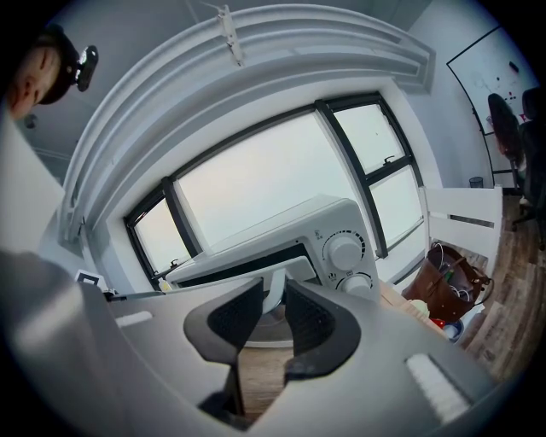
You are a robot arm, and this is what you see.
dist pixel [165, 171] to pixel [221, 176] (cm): 56
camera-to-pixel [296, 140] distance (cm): 105
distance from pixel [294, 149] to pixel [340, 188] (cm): 54
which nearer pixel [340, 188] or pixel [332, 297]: pixel [332, 297]
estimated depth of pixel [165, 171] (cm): 96
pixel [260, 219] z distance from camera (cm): 111
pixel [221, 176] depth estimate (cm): 109
